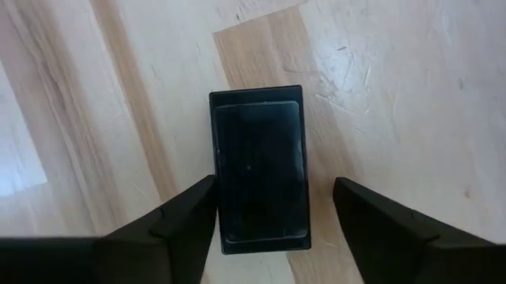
the flat black block length = 5 centimeters
the flat black block distance from viewpoint = 8 centimeters
the flat black block breadth = 3 centimeters
